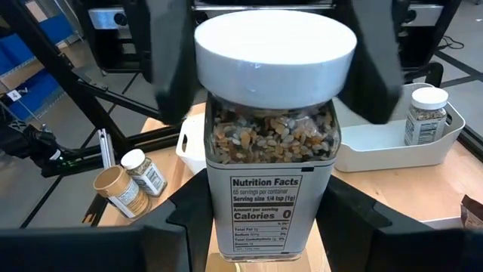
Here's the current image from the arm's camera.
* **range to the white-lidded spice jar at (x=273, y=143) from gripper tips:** 1.7 in
